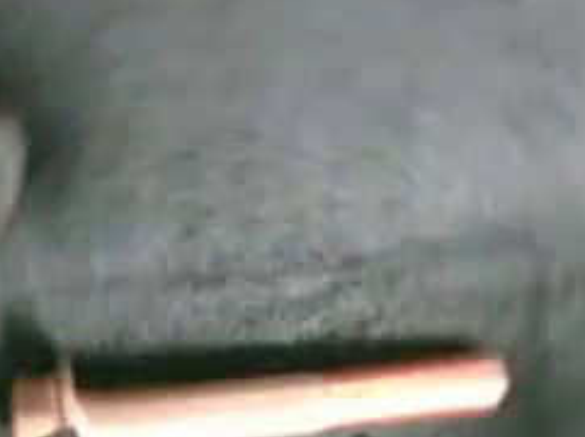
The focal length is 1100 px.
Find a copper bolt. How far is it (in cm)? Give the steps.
Position in the image: (185, 418)
Edge pixels: (12, 420), (493, 406)
Apparent size = √((493 − 12)² + (420 − 406)²) = 481 px
Actual size ≈ 7.1 cm
Depth = focal length × actual size ÷ apparent size = 1100 × 7.1 ÷ 481 = 16.2 cm
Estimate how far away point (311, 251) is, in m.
0.155
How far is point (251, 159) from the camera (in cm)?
15.0
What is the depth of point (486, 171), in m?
0.150
